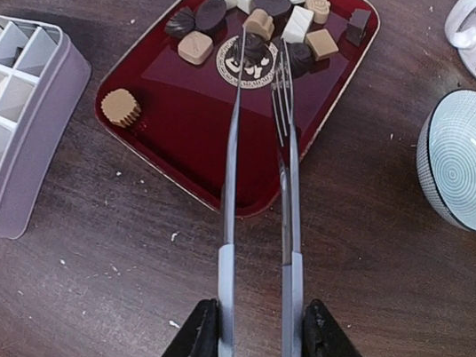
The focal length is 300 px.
Prompt: Which side edge of the image is the round tan chocolate at <120, 107> not close to, left or right?
Response: Right

Prompt: If the robot must leave behind whichever item appears nearer the top of the photo, which of the round tan chocolate at <120, 107> or the dark chocolate at <181, 24> does it take?
Response: The round tan chocolate

Prompt: Gust hitting the white bowl at <471, 160> on its outward-facing side: would it move left or right in the photo?
Response: Left

